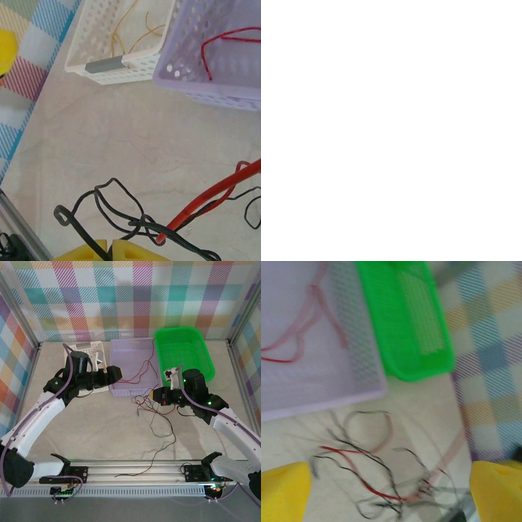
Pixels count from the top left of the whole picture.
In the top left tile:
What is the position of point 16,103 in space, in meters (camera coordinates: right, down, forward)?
(-0.298, -0.071, 0.726)

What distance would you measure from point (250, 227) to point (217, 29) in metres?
0.244

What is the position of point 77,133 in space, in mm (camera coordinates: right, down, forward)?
(-102, 5, 540)

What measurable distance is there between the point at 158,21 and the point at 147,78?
4.23 inches

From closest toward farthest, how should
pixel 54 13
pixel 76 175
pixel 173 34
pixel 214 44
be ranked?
pixel 173 34 < pixel 214 44 < pixel 76 175 < pixel 54 13

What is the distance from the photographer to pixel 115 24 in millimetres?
550

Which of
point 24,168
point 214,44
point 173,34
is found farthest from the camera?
point 24,168

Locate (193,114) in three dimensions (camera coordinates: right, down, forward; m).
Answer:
(0.081, -0.021, 0.379)

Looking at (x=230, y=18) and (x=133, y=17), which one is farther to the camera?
(x=133, y=17)

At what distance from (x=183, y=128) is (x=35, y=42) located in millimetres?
516

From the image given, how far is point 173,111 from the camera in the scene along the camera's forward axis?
404 mm

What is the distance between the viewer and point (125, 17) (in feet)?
1.806

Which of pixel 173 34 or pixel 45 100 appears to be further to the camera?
pixel 45 100

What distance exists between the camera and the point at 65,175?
0.519 m

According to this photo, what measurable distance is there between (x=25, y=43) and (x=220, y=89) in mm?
591

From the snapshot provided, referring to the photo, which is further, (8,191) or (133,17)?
(8,191)

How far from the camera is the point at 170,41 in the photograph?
33.2 cm

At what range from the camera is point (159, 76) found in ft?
1.075

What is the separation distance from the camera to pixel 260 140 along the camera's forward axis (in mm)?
311

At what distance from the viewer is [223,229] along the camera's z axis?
0.991ft

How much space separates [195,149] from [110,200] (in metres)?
0.150

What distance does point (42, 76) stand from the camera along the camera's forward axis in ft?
2.489

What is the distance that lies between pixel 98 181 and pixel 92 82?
8.21 inches
